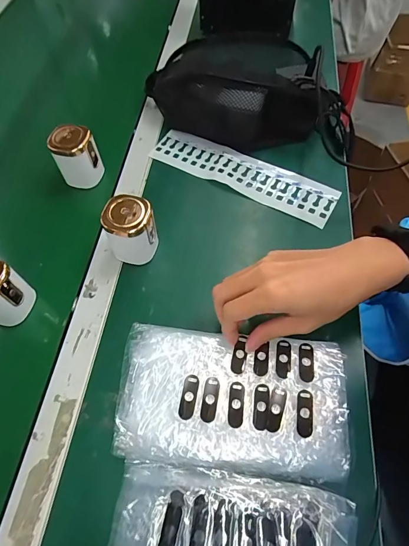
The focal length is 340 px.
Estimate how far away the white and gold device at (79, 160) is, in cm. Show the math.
Endpoints: (61, 125), (93, 187)
Physical size ≈ 10.1 cm
Size in the image = √((93 − 61)² + (187 − 125)²) = 70 px
Distance = focal length × physical size ÷ size in the image = 340 × 10.1 ÷ 70 = 49.1 cm
